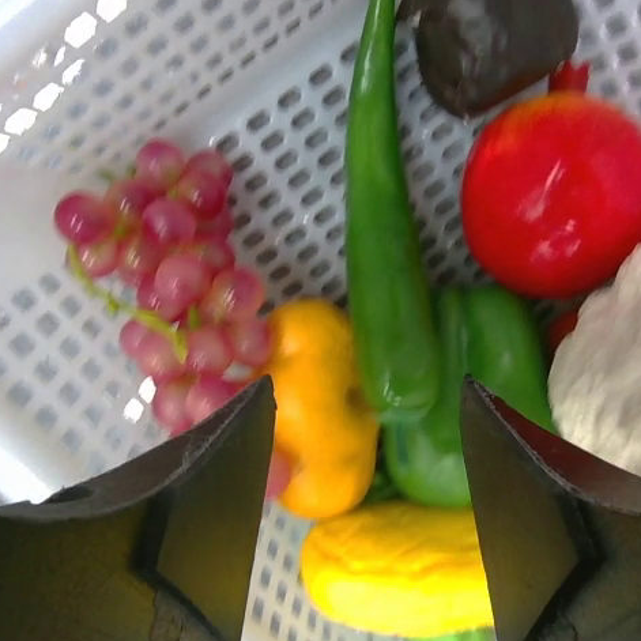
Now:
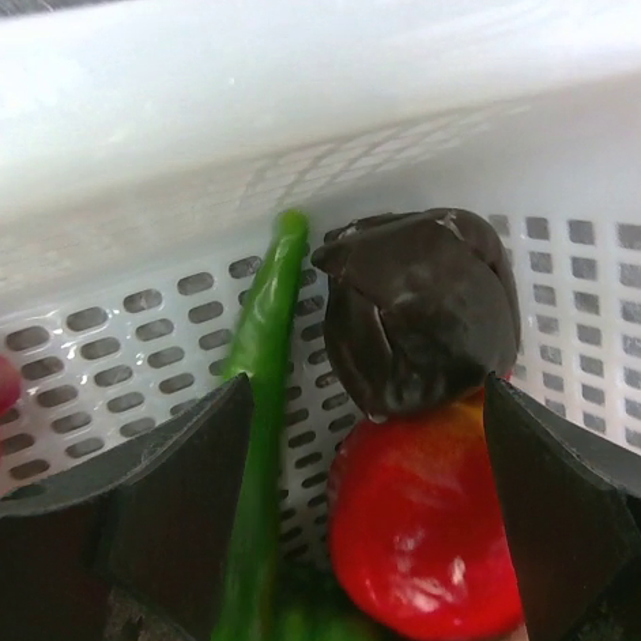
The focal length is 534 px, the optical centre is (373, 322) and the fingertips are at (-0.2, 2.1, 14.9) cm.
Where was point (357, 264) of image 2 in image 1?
out of view
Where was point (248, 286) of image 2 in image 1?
[355, 58]
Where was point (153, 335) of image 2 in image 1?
[305, 122]
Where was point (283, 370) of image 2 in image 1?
[396, 113]
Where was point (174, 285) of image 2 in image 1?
[307, 79]
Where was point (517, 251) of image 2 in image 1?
out of view
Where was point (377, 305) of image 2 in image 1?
[440, 19]
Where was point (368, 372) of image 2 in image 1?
[452, 82]
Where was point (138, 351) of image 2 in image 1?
[298, 137]
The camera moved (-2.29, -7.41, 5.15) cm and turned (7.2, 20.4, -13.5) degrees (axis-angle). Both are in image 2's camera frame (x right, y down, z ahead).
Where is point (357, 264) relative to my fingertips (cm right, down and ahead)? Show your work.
Same point in image 1: out of view, so can't triangulate
Depth: about 14.2 cm
Right of the camera = (x - centre x) * depth / focal length = (357 - 373) * 14.2 / 534 = -0.4 cm
Down from the camera = (y - centre y) * depth / focal length = (264 - 322) * 14.2 / 534 = -1.5 cm
Offset = (right, down, depth) - fingertips = (-0.4, -1.5, 14.2) - (-0.2, 2.1, 14.9) = (-0.2, -3.6, -0.7) cm
Between the fingers? no
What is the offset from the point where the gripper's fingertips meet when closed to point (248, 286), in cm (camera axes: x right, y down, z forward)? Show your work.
Same point in image 1: (355, 58)
Lens distortion: small
Corrected for the turn = (355, 58) rotated by (-7.2, -20.4, 13.5) degrees = (219, 105)
Shift in y = 105 - 286 = -181 px
Pixels from centre = 105 - 322 = -217 px
Depth = (focal length * move down - pixels from centre * move ahead) / shift = (534 * (-7.41) - (-217) * 5.15) / (-181) = (-3956.94 - (-1117.55)) / (-181) = -2839.39 / (-181) = 15.7 cm
Right of the camera = (x - centre x) * depth / focal length = (248 - 373) * 15.7 / 534 = -3.7 cm
Down from the camera = (y - centre y) * depth / focal length = (286 - 322) * 15.7 / 534 = -1.1 cm
Offset = (right, down, depth) - fingertips = (-3.7, -1.1, 15.7) - (-0.2, 2.1, 14.9) = (-3.5, -3.2, 0.8) cm
Between the fingers? no
